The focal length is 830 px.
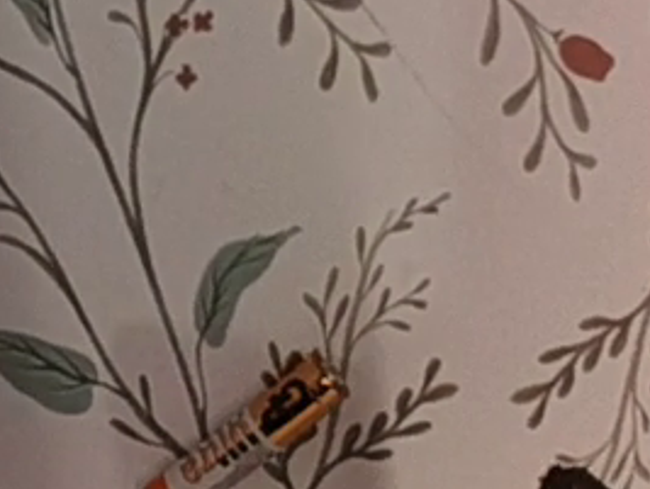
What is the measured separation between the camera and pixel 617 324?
15.0 cm

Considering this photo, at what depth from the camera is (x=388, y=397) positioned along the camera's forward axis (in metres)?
0.154

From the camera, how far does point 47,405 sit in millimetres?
157

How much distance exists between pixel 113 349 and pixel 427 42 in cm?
8.1

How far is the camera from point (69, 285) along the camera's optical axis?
153 millimetres

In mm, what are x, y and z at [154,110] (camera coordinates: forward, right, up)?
(147, -31, 24)

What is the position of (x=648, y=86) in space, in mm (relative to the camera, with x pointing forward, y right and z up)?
(143, 60, 27)

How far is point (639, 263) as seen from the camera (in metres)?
0.148

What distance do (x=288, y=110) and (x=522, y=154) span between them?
0.043 m

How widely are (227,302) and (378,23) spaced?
57 millimetres

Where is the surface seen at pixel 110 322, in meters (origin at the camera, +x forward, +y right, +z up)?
(0.154, -0.040, -0.015)

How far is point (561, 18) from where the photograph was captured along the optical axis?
5.57 inches

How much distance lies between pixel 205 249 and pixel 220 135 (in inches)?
0.83

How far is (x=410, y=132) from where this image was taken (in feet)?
0.478

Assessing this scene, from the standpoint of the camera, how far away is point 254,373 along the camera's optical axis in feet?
0.506

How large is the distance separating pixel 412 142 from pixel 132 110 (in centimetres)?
5.1

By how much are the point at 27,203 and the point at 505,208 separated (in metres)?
0.089

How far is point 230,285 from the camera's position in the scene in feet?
0.497
